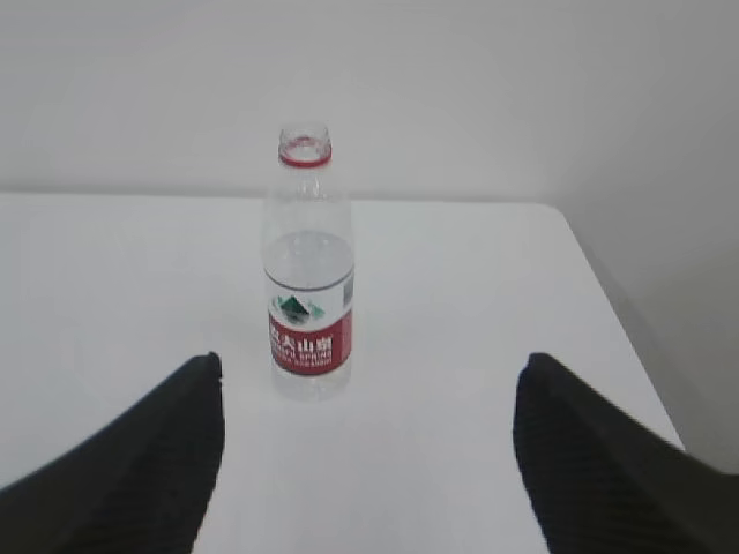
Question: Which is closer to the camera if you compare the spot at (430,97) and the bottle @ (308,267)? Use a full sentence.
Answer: In this photo, of the spot at (430,97) and the bottle @ (308,267), the one closer to the camera is the bottle @ (308,267).

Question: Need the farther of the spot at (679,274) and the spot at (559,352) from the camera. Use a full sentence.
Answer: When the spot at (679,274) and the spot at (559,352) are compared by camera distance, the farther is the spot at (679,274).

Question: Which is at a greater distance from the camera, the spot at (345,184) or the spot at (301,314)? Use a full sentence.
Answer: Between the spot at (345,184) and the spot at (301,314), the one lying at greater depth is the spot at (345,184).

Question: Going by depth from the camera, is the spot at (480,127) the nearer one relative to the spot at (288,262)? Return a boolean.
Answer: False

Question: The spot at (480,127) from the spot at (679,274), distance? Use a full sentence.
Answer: Measured in 3D, the distance from the spot at (480,127) to the spot at (679,274) is 0.360 meters.

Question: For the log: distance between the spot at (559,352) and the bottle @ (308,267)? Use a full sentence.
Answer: The bottle @ (308,267) lies at a distance from the spot at (559,352) of about 0.248 meters.

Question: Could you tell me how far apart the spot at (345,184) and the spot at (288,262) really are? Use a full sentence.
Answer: Between the spot at (345,184) and the spot at (288,262), the distance is 0.311 meters.

